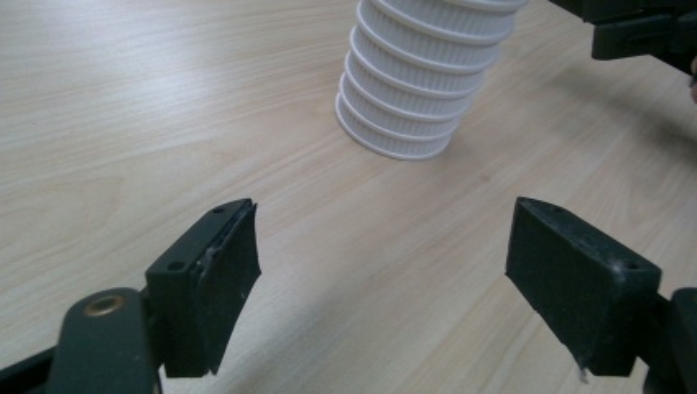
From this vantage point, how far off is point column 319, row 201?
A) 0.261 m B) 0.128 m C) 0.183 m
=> C) 0.183 m
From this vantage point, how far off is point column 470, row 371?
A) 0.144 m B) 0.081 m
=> A) 0.144 m
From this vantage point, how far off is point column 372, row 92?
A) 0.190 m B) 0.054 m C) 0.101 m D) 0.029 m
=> A) 0.190 m
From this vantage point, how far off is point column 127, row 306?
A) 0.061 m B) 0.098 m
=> A) 0.061 m
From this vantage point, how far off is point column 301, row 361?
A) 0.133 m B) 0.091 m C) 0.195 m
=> A) 0.133 m
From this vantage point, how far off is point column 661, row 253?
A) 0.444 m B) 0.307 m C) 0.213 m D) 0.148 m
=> C) 0.213 m
